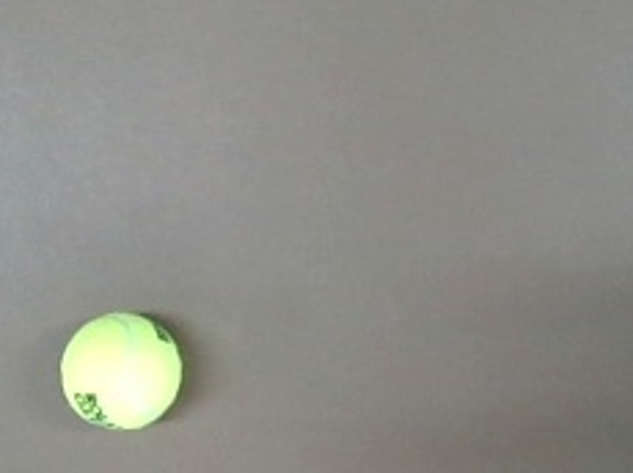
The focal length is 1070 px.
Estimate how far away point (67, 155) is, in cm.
64.0
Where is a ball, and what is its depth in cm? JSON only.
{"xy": [119, 361], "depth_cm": 59.5}
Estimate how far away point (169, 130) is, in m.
0.64
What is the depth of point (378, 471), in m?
0.66
